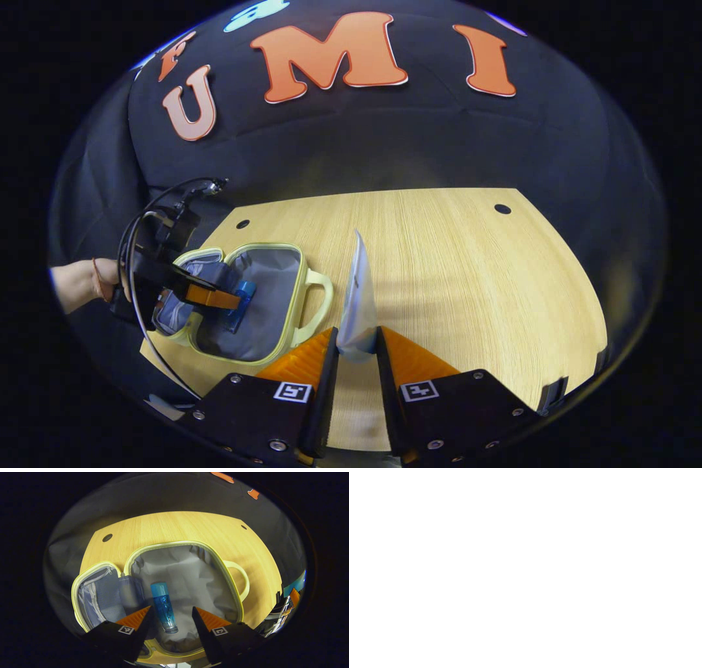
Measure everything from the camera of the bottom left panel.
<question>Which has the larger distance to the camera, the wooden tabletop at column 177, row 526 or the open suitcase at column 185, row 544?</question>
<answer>wooden tabletop</answer>
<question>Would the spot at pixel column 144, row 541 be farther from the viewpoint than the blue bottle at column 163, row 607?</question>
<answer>Yep.</answer>
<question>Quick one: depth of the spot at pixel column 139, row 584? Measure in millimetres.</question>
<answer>198</answer>
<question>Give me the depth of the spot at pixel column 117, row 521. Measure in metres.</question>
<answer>0.326</answer>
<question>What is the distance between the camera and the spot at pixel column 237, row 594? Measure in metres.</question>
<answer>0.149</answer>
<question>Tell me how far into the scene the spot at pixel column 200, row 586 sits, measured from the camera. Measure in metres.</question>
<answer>0.226</answer>
